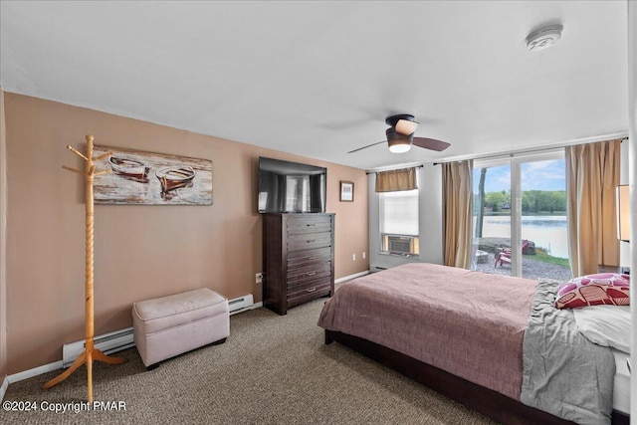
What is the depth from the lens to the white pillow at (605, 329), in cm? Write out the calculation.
Edges: (575, 323), (631, 323)
True size across the line of sight ≈ 33.0 cm
Size in the image = 631 - 575 = 56 px
Focal length ≈ 250 px
Distance from the camera = focal length · true size / size in the image = 250 · 33.0 / 56 = 147.3 cm
